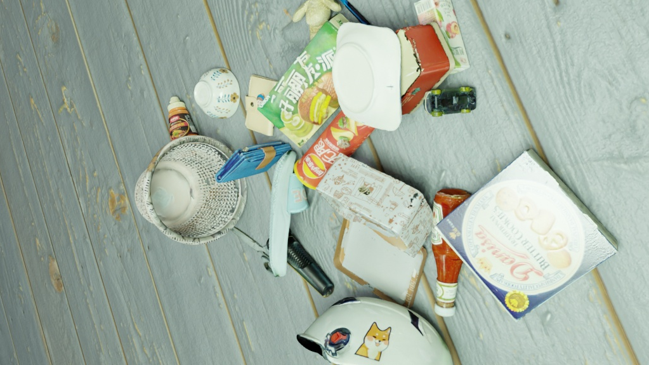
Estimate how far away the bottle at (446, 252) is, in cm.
94.2
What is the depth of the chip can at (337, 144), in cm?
105.4
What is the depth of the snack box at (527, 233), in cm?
83.9
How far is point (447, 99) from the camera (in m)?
0.884
